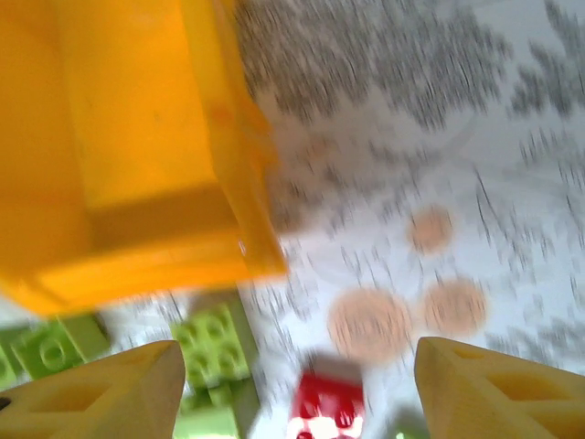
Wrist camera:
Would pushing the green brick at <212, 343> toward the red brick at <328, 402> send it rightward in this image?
yes
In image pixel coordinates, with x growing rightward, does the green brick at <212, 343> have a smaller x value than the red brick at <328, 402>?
yes
